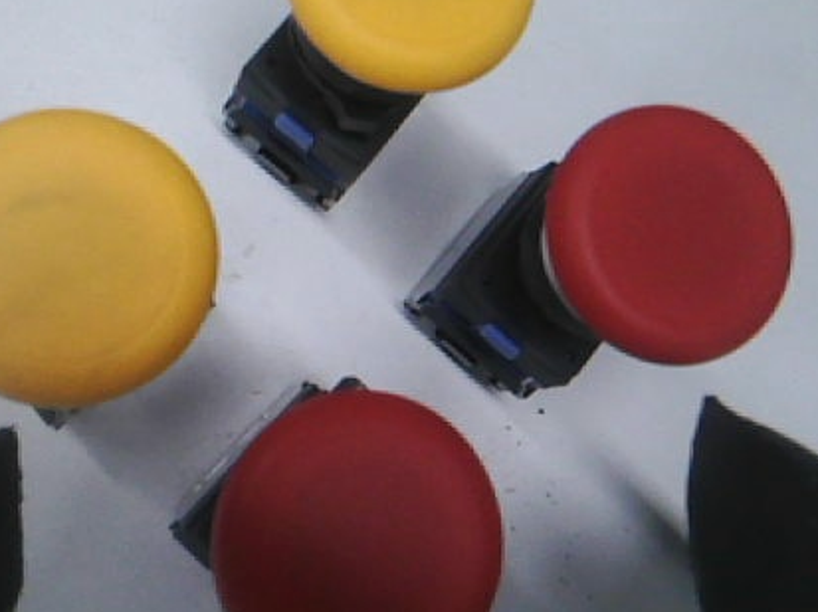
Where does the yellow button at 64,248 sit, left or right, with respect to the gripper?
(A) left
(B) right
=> (A) left
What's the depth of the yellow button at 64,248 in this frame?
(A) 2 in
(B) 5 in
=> (B) 5 in
